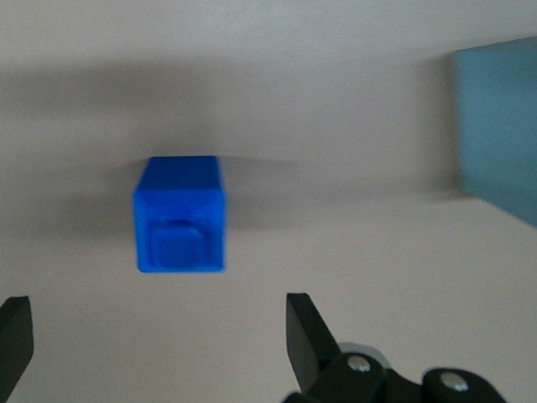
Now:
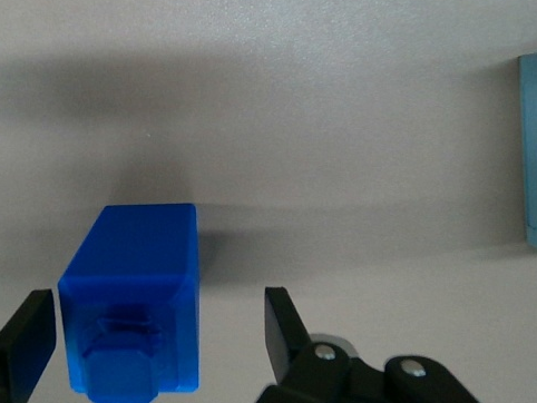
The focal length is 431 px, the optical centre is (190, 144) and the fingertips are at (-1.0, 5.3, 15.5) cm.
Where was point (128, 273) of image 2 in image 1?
[180, 188]
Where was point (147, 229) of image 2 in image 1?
[185, 169]
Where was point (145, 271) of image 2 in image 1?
[190, 188]
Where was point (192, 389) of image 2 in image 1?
[218, 268]
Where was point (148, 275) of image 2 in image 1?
[194, 189]
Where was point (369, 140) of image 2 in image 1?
[345, 111]
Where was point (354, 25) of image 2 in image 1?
[336, 26]
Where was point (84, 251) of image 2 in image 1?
[146, 177]
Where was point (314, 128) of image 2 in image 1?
[305, 102]
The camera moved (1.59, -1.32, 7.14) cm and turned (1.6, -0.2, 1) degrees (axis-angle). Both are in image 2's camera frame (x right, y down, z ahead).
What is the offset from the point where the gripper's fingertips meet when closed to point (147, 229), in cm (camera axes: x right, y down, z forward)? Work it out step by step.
Same point in image 1: (185, 169)
Lens distortion: small
Corrected for the turn = (185, 169) rotated by (-1.6, 0.2, -1) degrees = (187, 181)
Parallax in y = 181 - 229 = -48 px
Pixels from centre = 181 - 144 = 37 px
Depth = (focal length · move down - pixels from centre · move ahead) / parallax = (431 · (-1.32) - 37 · 7.14) / (-48) = (-568.92 - 264.18) / (-48) = -833.1 / (-48) = 17.4 cm
Right of the camera = (x - centre x) · depth / focal length = (147 - 190) · 17.4 / 431 = -1.7 cm
Down from the camera = (y - centre y) · depth / focal length = (229 - 144) · 17.4 / 431 = 3.4 cm
From the fingertips = (right, down, depth) - fingertips = (-1.7, 3.4, 17.4) - (-1.0, 5.3, 15.5) = (-0.7, -1.9, 1.9) cm
Would closing now pinch that exact spot? no
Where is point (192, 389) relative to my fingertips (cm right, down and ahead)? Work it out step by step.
Same point in image 1: (218, 268)
Lens distortion: small
Corrected for the turn = (218, 268) rotated by (-1.6, 0.2, -1) degrees = (222, 281)
Parallax in y = 281 - 389 = -108 px
Pixels from centre = 281 - 144 = 137 px
Depth = (focal length · move down - pixels from centre · move ahead) / parallax = (431 · (-1.32) - 137 · 7.14) / (-108) = (-568.92 - 978.18) / (-108) = -1547.1 / (-108) = 14.3 cm
Right of the camera = (x - centre x) · depth / focal length = (192 - 190) · 14.3 / 431 = 0.1 cm
Down from the camera = (y - centre y) · depth / focal length = (389 - 144) · 14.3 / 431 = 8.1 cm
From the fingertips = (right, down, depth) - fingertips = (0.1, 8.1, 14.3) - (-1.0, 5.3, 15.5) = (1.1, 2.8, -1.2) cm
Would closing now pinch that exact spot? no
